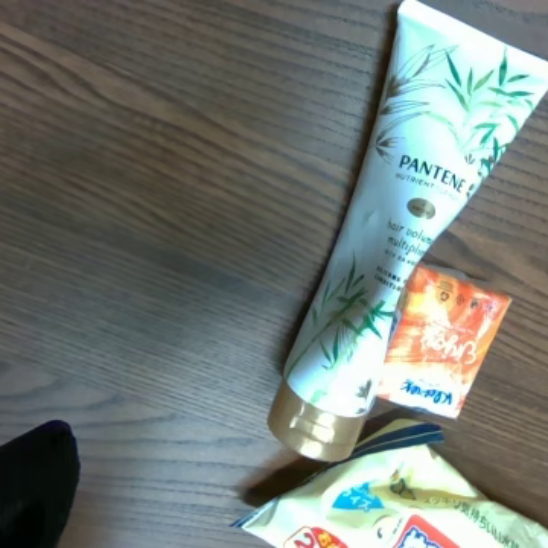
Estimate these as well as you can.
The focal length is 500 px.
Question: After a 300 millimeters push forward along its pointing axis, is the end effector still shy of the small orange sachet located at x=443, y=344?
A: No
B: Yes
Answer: A

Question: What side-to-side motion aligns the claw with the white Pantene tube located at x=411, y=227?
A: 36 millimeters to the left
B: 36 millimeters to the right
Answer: B

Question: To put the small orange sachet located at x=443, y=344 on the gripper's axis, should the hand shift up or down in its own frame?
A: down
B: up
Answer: A

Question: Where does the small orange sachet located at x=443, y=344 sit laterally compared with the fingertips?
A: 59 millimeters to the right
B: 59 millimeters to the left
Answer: A

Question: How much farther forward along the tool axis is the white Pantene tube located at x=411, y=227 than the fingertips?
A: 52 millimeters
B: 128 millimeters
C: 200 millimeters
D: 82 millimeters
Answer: B

